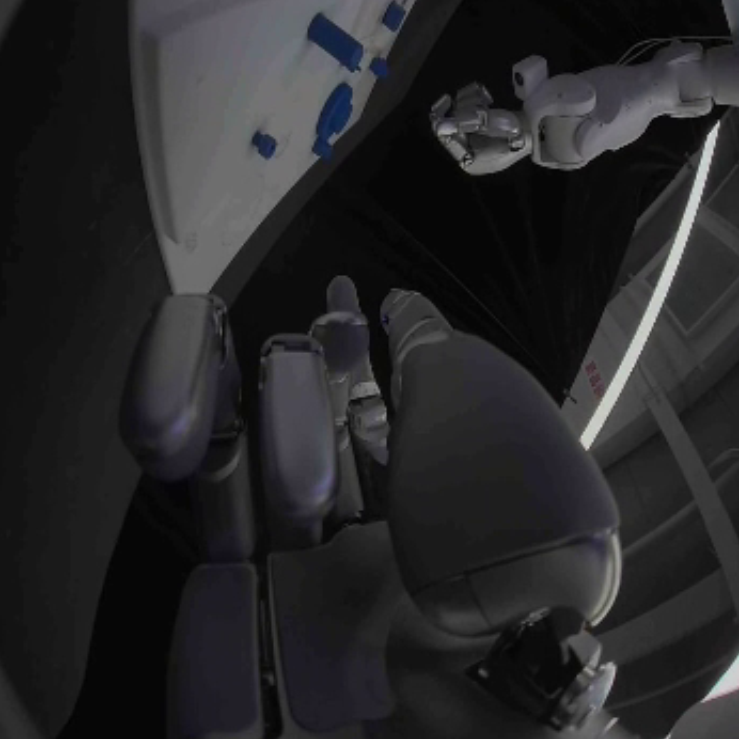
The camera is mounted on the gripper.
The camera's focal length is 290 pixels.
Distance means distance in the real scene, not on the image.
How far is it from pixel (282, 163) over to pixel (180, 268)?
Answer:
143 mm
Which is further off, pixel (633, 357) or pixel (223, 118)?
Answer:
pixel (633, 357)
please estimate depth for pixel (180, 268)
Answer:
188 mm
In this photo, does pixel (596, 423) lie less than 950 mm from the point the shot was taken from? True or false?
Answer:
false
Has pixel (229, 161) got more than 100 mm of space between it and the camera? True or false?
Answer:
true
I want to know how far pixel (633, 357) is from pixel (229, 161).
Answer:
1759 mm
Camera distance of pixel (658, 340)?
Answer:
1353 mm
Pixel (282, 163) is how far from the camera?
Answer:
264 mm
